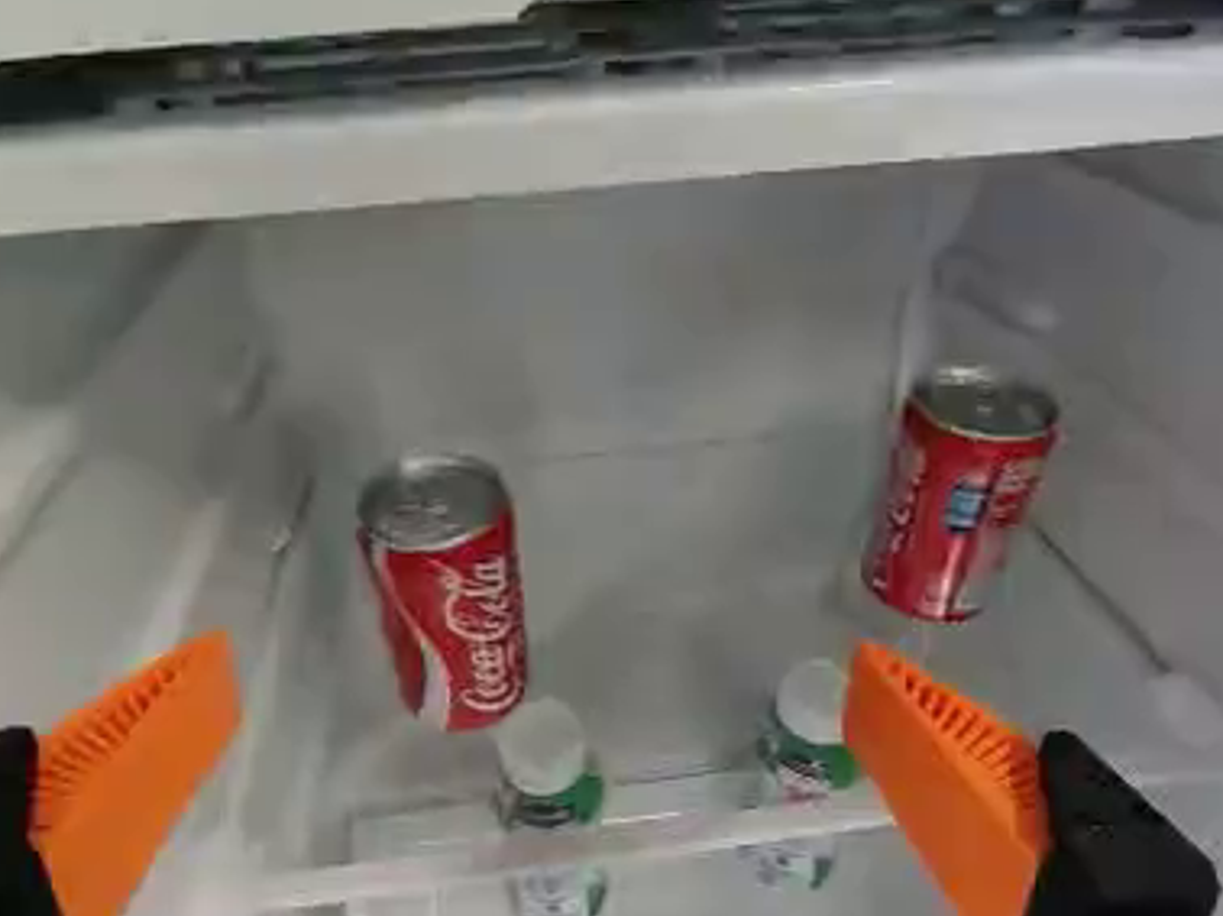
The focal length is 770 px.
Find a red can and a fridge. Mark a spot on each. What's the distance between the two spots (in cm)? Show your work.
Red can: at (435, 513), depth ≈ 27.5 cm
Fridge: at (69, 118), depth ≈ 13.3 cm
Gap in the image plane ≈ 8.5 cm
Depth gap = 27.5 - 13.3 = 14.2 cm
Straight-line distance = √(gap in the image plane² + depth gap²) = √(8.5² + 14.2²) = 16.5 cm
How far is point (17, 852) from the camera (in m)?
0.108
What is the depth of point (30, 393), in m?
0.203
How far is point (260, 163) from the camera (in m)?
0.133
